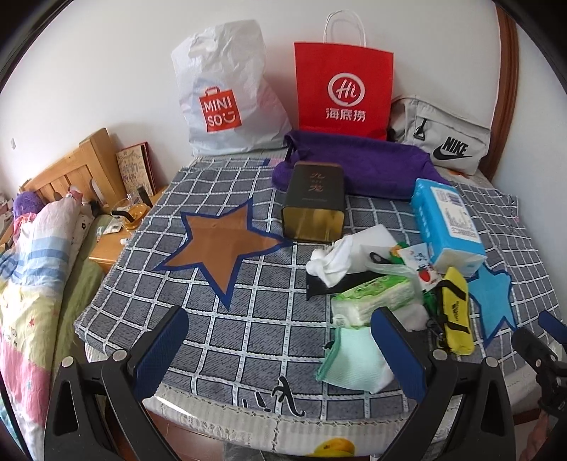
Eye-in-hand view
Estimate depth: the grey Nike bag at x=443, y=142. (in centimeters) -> 40.0
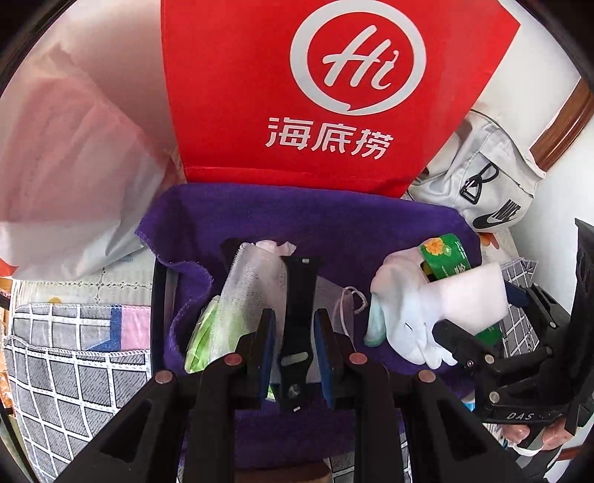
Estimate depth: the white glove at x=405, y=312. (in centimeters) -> 16.2
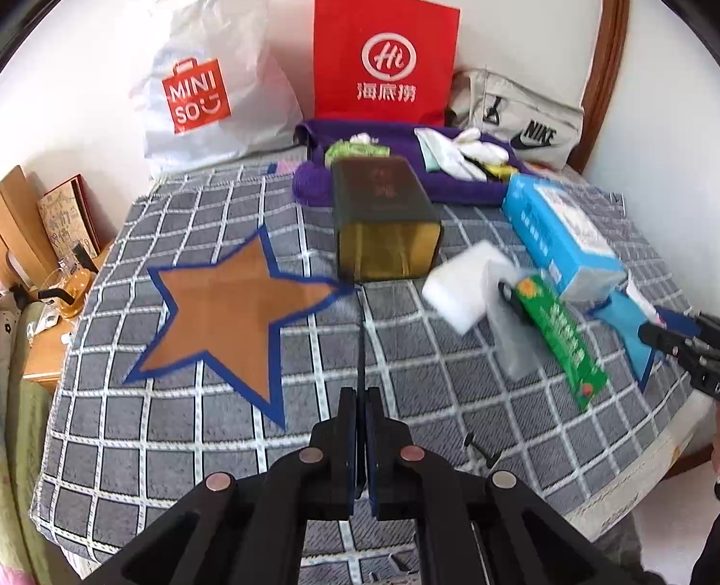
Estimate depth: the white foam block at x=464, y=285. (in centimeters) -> 20.9
